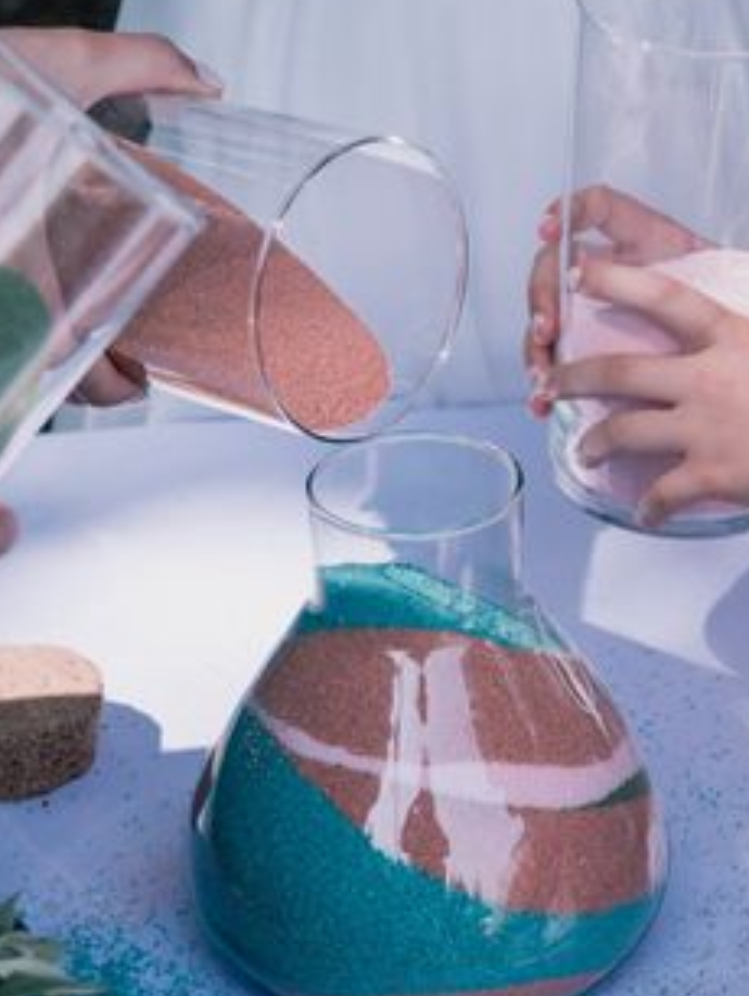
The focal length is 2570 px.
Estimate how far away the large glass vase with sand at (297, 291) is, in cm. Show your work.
Edge pixels: (137, 321), (460, 319)
Actual size ≈ 14.7 cm
Apparent size = √((460 - 137)² + (321 - 319)²) = 323 px
Distance from the camera = focal length · actual size / apparent size = 2570 · 14.7 / 323 = 117.0 cm
